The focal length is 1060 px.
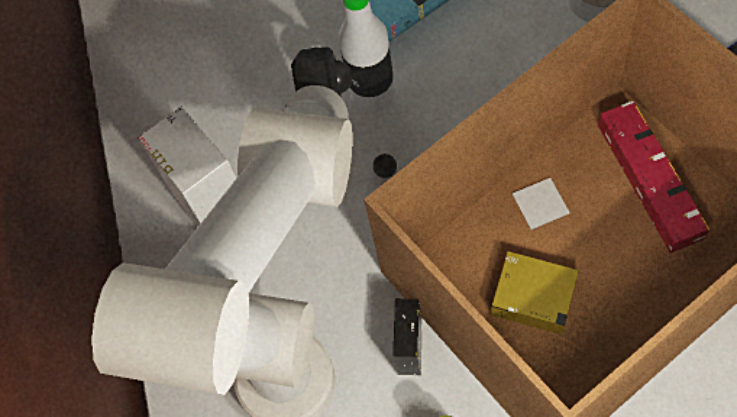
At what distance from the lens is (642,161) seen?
1287 millimetres

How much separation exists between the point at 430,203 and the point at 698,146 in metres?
0.35

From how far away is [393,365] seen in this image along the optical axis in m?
1.25

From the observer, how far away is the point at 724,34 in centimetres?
138.9

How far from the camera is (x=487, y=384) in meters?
1.21

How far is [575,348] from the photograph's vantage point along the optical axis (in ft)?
4.07

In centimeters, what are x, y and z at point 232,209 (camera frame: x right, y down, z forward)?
(-11.7, 0.1, 90.7)

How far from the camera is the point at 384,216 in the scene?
109.1 centimetres

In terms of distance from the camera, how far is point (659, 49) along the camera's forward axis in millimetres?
1229

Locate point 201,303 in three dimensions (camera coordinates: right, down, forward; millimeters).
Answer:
(-123, 70, 782)

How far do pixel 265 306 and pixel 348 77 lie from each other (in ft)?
1.12

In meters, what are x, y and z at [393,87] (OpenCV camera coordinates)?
(0.032, -0.157, 1.375)

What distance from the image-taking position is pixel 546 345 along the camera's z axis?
1244 millimetres

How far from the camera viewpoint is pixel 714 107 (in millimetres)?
1215

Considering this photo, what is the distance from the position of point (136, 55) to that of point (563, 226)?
0.63 m
